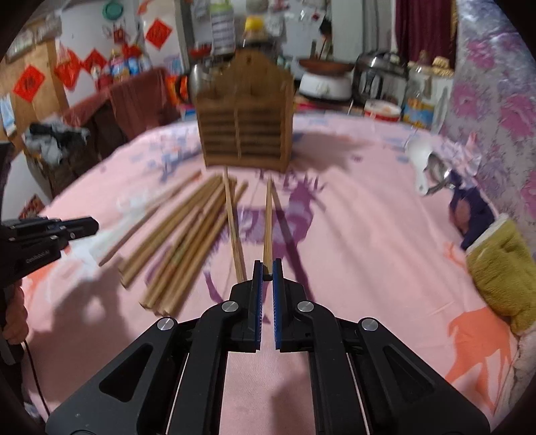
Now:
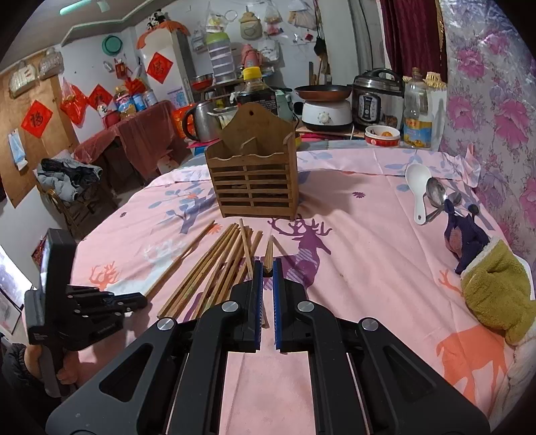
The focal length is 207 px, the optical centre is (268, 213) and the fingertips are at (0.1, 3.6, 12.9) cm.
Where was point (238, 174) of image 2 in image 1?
[227, 120]
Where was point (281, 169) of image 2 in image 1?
[275, 115]
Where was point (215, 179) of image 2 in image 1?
[202, 126]
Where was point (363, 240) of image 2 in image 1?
[363, 198]
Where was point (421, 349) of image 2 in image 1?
[429, 329]
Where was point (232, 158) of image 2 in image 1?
[223, 99]
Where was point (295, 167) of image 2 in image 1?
[290, 119]
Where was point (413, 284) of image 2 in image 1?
[419, 251]
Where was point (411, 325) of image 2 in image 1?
[420, 296]
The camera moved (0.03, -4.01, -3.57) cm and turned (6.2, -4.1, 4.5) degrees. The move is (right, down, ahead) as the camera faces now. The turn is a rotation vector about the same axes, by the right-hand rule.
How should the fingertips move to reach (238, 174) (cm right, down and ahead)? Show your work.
Match in image 1: (227, 120)
Lens distortion: too large to triangulate
Estimated depth ≈ 33.4 cm
Right of the camera ≈ -5.1 cm
Down from the camera ≈ -6.5 cm
From the fingertips = (right, down, depth) - fingertips = (-5.1, -6.5, 33.4) - (0.1, 3.6, 12.9) = (-5.2, -10.1, 20.5) cm
Would the fingertips close on that exact spot? no
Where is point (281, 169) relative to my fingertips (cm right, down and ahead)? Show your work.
Match in image 1: (275, 115)
Lens distortion: too large to triangulate
Estimated depth ≈ 31.1 cm
Right of the camera ≈ 1.9 cm
Down from the camera ≈ -6.8 cm
From the fingertips = (right, down, depth) - fingertips = (1.9, -6.8, 31.1) - (0.1, 3.6, 12.9) = (1.8, -10.4, 18.2) cm
Would the fingertips close on that exact spot? no
